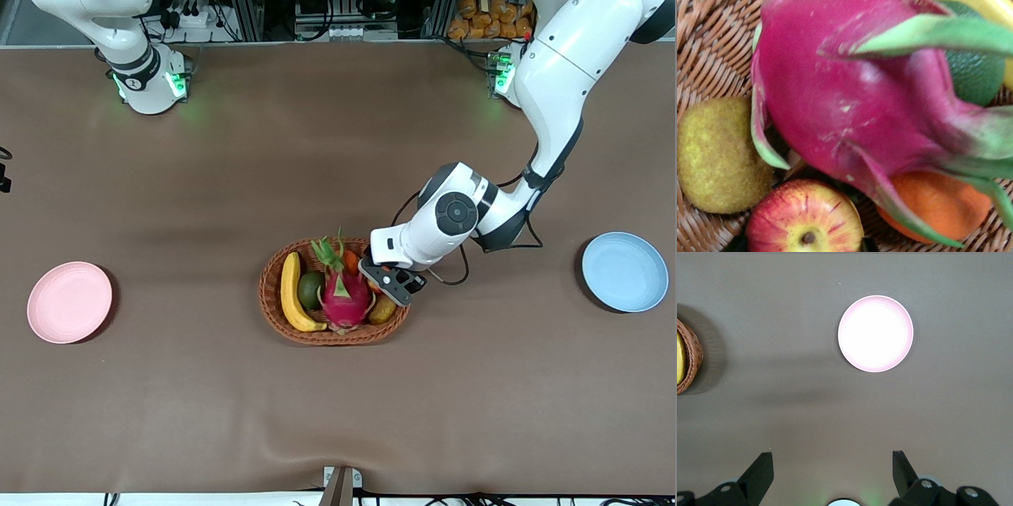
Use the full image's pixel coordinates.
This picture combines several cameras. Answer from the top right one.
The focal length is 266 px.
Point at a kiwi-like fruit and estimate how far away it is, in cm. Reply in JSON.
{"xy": [720, 155], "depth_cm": 13.7}
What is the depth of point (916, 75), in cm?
11.0
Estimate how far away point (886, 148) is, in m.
0.12
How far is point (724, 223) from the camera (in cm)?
17.4
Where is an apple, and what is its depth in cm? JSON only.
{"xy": [805, 242], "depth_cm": 14.4}
